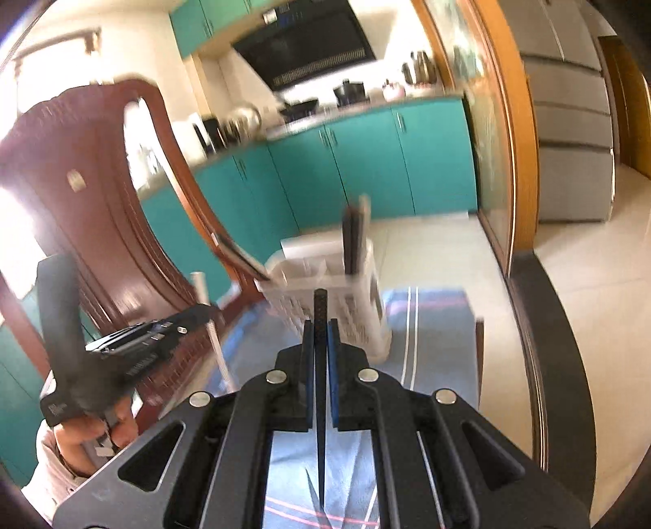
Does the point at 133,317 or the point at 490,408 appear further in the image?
the point at 490,408

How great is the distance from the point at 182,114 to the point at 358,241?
1.916 metres

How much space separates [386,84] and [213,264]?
1.638 m

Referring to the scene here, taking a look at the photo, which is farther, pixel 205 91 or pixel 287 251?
pixel 205 91

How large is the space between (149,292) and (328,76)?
195.3 cm

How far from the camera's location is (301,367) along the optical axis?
79 mm

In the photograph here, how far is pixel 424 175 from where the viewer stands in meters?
1.358

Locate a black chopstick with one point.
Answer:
(321, 309)

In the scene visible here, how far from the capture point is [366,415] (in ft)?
0.197

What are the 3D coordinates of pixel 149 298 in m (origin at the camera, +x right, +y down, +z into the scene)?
(-0.261, 0.052, 0.312)

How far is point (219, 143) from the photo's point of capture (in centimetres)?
131.4

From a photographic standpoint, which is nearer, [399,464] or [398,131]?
[399,464]

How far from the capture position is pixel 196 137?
1078mm

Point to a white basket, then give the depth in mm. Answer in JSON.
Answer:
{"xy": [325, 280], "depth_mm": 273}

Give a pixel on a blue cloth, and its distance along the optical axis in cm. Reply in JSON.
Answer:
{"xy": [440, 321], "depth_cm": 33.4}

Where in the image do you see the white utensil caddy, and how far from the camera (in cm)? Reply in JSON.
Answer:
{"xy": [358, 318], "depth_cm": 28.6}

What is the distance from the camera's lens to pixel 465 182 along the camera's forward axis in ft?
4.205

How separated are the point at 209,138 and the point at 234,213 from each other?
458 millimetres

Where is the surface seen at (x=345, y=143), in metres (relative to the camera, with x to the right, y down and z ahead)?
(0.142, -0.739, 1.399)

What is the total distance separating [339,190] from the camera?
1611 millimetres

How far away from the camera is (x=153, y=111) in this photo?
318mm
